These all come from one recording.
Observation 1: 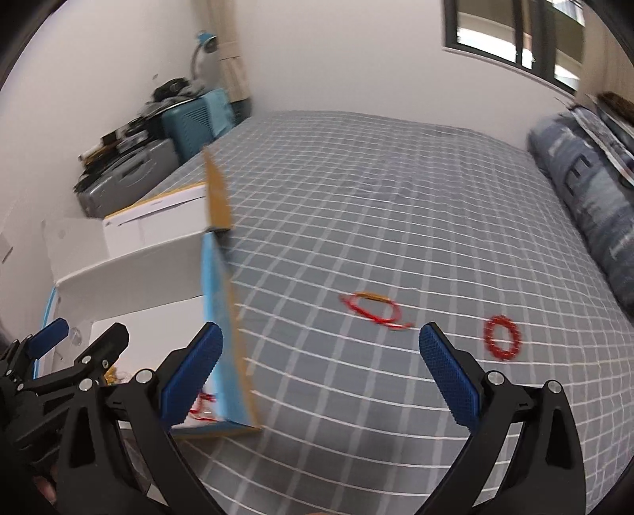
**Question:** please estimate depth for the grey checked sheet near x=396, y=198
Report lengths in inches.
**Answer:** The grey checked sheet near x=396, y=198 lies at roughly 22.5 inches from the camera.

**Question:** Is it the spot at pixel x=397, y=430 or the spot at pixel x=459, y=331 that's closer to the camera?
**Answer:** Between the spot at pixel x=397, y=430 and the spot at pixel x=459, y=331, the one that comes first in depth is the spot at pixel x=397, y=430.

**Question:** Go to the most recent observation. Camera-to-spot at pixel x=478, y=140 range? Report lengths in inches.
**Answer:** The picture puts the spot at pixel x=478, y=140 at a depth of 30.7 inches.

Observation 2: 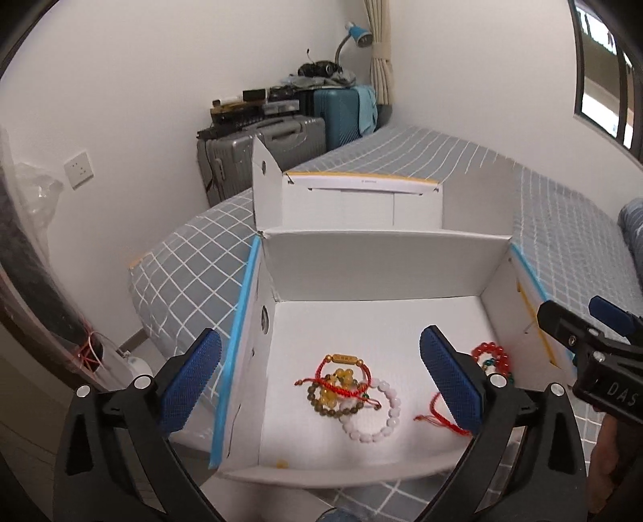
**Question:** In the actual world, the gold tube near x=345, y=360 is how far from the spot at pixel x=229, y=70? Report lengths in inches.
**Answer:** Measured point to point, the gold tube near x=345, y=360 and the spot at pixel x=229, y=70 are 39.4 inches apart.

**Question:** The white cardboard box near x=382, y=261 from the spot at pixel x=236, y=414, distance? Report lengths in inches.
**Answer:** A straight line from the white cardboard box near x=382, y=261 to the spot at pixel x=236, y=414 would be 8.9 inches long.

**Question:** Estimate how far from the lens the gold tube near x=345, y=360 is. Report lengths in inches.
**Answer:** By my estimate, the gold tube near x=345, y=360 is 10.6 inches from the camera.

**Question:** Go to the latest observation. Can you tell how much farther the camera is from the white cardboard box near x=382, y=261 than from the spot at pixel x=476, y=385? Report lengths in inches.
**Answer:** The extra depth of the white cardboard box near x=382, y=261 over the spot at pixel x=476, y=385 is 8.9 inches.

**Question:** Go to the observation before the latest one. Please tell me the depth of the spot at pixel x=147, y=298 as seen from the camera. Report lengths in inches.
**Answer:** The camera sees the spot at pixel x=147, y=298 at a depth of 12.6 inches.

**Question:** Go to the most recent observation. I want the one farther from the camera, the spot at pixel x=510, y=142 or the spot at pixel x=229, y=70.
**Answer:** Depth comparison of the spot at pixel x=510, y=142 and the spot at pixel x=229, y=70: the farther is the spot at pixel x=510, y=142.

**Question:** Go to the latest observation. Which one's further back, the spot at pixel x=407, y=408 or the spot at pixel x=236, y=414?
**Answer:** Comparing how far the spot at pixel x=407, y=408 and the spot at pixel x=236, y=414 are from the camera, the farther is the spot at pixel x=407, y=408.

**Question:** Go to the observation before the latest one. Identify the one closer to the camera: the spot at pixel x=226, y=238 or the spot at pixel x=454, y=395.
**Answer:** For the spot at pixel x=226, y=238 versus the spot at pixel x=454, y=395, closer to the camera is the spot at pixel x=454, y=395.

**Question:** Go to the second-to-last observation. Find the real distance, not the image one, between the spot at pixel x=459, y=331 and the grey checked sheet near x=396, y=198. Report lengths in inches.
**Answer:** The real-world distance between the spot at pixel x=459, y=331 and the grey checked sheet near x=396, y=198 is approximately 14.6 inches.

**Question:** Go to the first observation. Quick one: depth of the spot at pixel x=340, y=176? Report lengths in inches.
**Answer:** The spot at pixel x=340, y=176 appears at a camera distance of 26.0 inches.

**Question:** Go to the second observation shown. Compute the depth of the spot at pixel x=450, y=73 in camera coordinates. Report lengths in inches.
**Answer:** From where the picture was taken, the spot at pixel x=450, y=73 is about 31.2 inches away.

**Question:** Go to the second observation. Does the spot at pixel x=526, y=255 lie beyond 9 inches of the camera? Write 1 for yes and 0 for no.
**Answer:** 1

